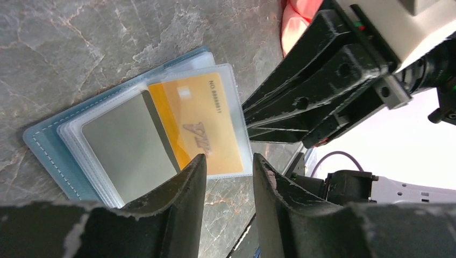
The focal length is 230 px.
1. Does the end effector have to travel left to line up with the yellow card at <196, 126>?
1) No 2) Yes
2
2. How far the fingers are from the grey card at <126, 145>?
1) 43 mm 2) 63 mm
2
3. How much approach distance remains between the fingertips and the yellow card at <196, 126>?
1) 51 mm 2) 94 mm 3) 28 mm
3
